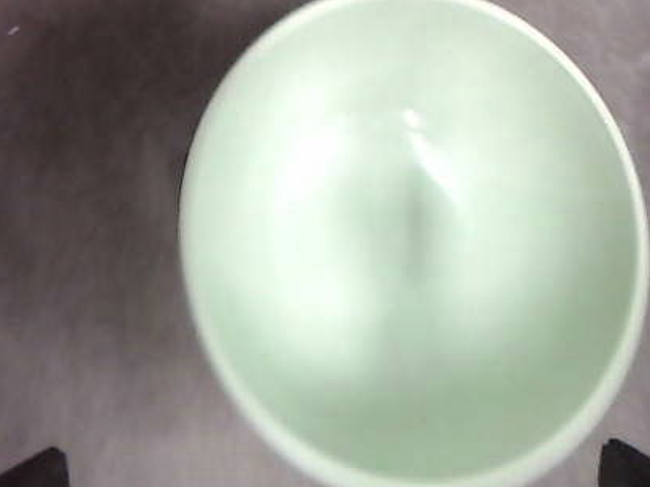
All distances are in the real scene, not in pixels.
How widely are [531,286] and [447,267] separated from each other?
29 mm

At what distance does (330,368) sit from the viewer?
0.740ft

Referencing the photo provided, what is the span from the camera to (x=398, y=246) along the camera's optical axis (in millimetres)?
250

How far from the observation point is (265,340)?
217mm

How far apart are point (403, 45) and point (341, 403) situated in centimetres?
11.0

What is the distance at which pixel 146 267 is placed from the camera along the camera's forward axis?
0.229 metres

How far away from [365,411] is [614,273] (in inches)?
3.44

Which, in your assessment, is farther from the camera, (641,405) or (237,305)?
(641,405)

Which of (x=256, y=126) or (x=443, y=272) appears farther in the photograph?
(x=443, y=272)

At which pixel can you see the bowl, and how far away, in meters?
(412, 243), 0.251 meters

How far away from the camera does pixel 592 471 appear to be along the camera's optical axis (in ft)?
0.858

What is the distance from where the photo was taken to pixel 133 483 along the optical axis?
0.716ft

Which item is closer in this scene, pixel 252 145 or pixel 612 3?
pixel 252 145

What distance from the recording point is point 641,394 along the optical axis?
0.271 m

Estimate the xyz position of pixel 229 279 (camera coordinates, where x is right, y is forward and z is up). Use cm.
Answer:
(-2.8, 20.8, -1.1)

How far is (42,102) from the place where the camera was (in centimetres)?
22.8

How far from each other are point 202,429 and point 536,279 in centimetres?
11.9

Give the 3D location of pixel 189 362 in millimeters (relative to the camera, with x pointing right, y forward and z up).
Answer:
(-43, 229, -38)
